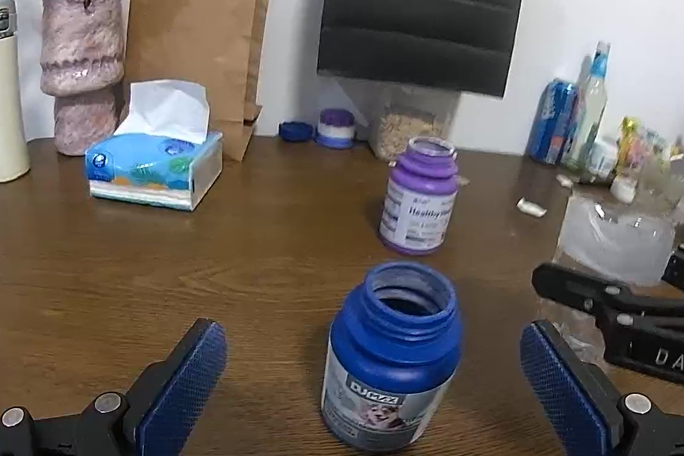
sensor-to-cup @ column 613, row 242 distance (m) = 0.18
the open blue bottle @ column 390, row 362 width across (m) = 0.06
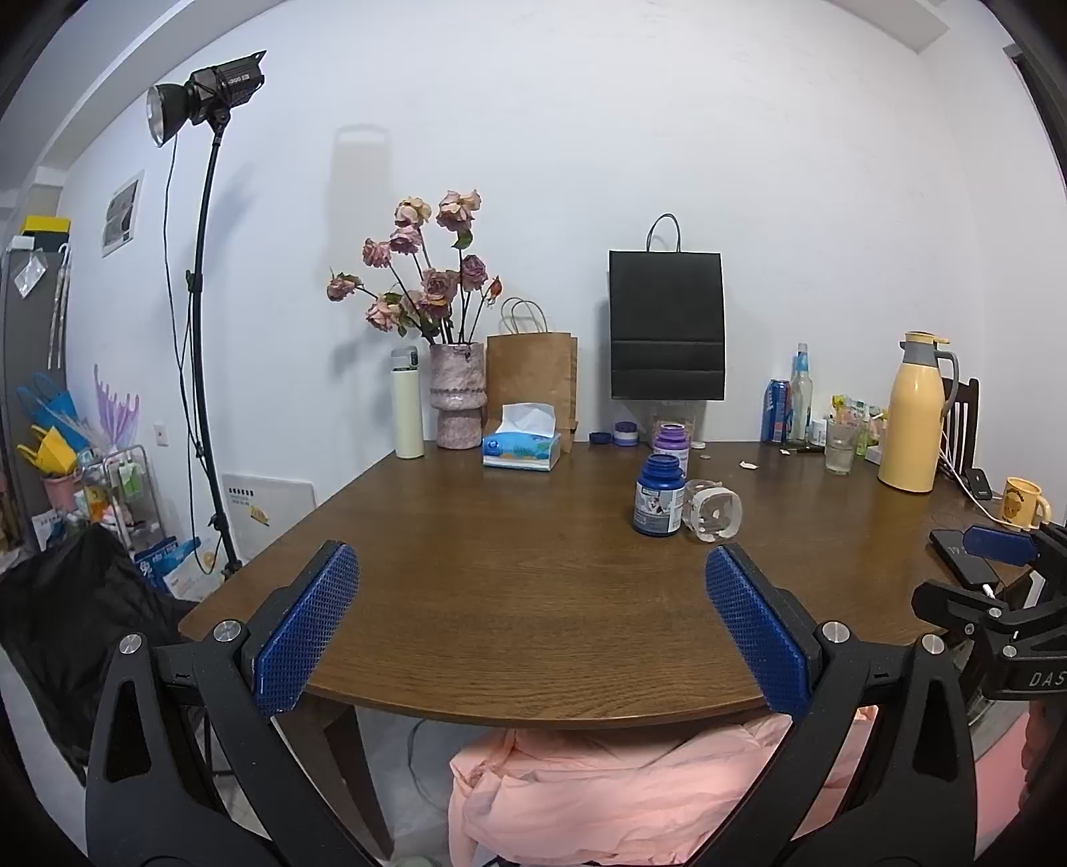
sensor-to-dark blue bottle @ column 657, row 493 distance (m) = 0.49
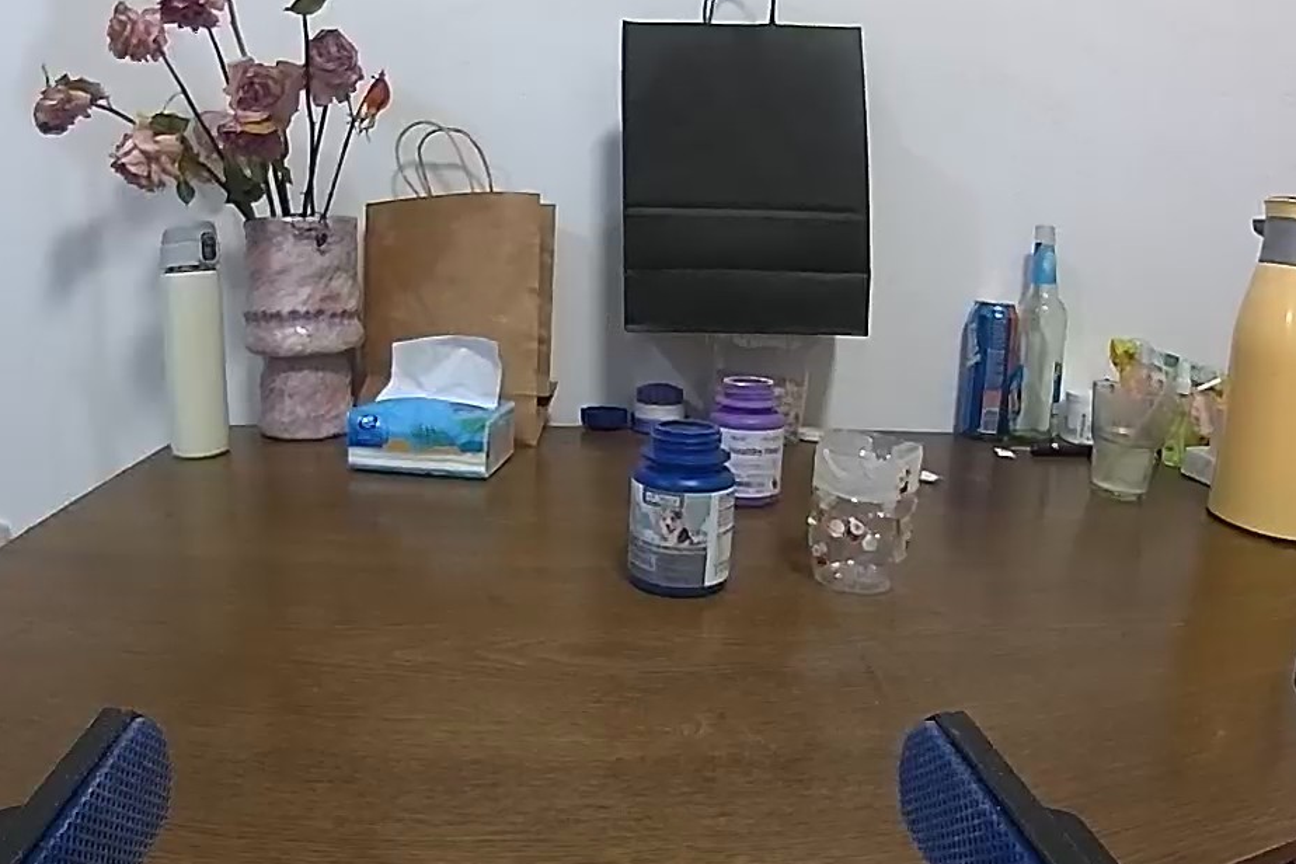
sensor-to-cup @ column 863, row 512 distance (m) = 0.49
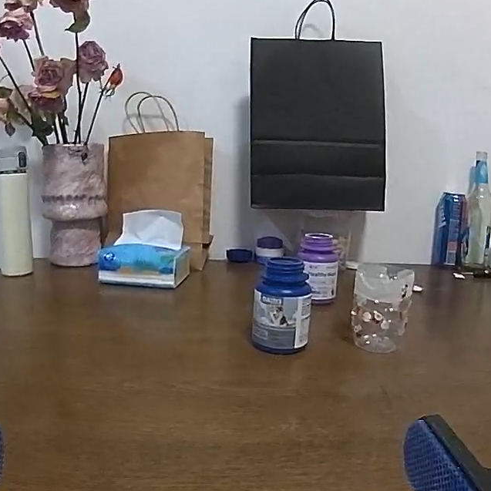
sensor-to-dark blue jar @ column 280, row 317 distance (m) = 0.49
